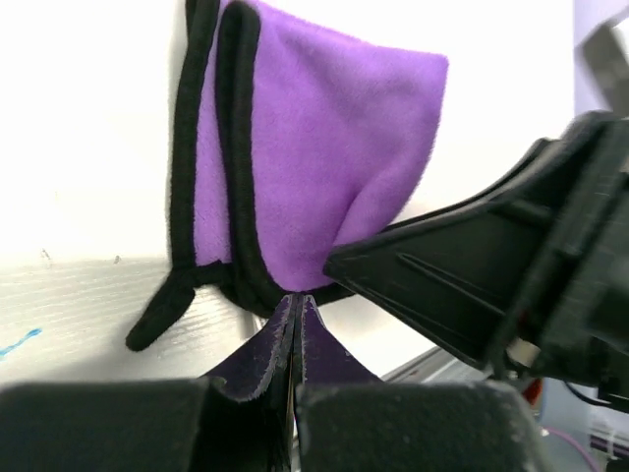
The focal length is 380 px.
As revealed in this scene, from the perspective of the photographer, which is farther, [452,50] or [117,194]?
[452,50]

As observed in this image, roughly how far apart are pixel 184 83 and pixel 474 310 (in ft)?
0.511

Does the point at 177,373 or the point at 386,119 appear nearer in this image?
the point at 177,373

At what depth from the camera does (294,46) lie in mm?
190

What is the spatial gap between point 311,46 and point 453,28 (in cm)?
20.6

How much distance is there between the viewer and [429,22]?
0.308 metres

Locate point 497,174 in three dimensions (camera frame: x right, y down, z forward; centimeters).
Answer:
(18.5, -6.8, 39.9)

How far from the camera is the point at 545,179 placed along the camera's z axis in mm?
139

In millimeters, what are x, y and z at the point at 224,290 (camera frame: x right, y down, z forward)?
(-46, 24, 182)

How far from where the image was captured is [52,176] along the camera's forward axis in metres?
0.137

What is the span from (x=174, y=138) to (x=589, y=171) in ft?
0.528

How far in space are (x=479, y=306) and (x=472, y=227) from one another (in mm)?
32

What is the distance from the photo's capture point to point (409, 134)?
21.0cm

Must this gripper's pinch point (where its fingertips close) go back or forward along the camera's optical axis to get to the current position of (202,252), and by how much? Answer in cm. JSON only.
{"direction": "forward", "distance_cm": 2.6}

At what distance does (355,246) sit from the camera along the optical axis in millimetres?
170

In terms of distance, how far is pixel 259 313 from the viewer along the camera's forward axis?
0.618ft

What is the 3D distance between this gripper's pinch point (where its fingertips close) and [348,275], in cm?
3.4

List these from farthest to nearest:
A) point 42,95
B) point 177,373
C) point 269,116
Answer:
point 269,116, point 42,95, point 177,373

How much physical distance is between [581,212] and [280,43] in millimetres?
150

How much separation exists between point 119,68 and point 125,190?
49mm

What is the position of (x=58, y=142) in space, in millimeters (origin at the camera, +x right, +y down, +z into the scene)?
(-96, -35, 138)

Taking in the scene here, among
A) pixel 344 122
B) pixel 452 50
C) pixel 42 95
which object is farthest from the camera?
pixel 452 50

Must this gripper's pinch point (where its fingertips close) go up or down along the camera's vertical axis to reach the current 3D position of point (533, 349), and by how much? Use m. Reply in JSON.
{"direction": "down", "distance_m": 0.018}

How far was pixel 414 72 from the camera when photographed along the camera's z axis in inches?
7.83

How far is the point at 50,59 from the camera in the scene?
0.448 ft

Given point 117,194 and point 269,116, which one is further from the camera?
point 269,116

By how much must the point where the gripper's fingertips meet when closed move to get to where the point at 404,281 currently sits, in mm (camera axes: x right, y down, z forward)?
(44, -6, 15)
